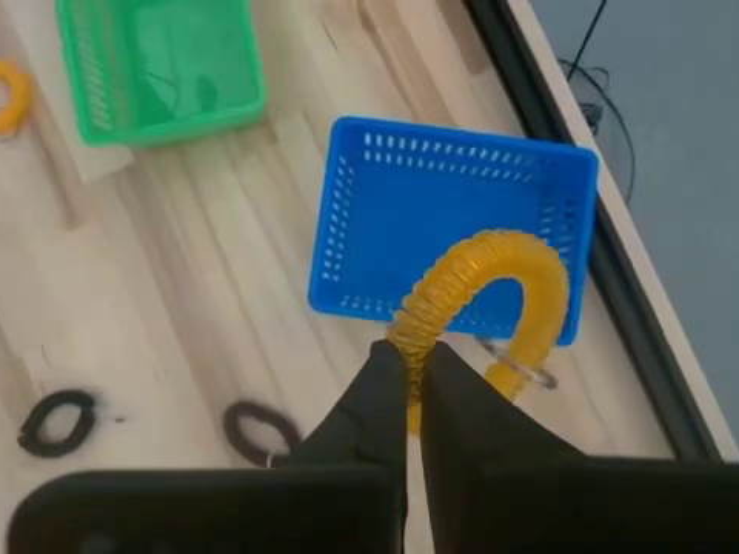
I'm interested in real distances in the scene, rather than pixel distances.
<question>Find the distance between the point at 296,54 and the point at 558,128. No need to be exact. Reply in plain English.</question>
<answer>About 184 millimetres.</answer>
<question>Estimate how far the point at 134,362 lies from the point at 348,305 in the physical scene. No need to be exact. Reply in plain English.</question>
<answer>Around 162 millimetres.</answer>
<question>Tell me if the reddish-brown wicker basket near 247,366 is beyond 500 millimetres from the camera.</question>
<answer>This photo doesn't show any reddish-brown wicker basket.</answer>
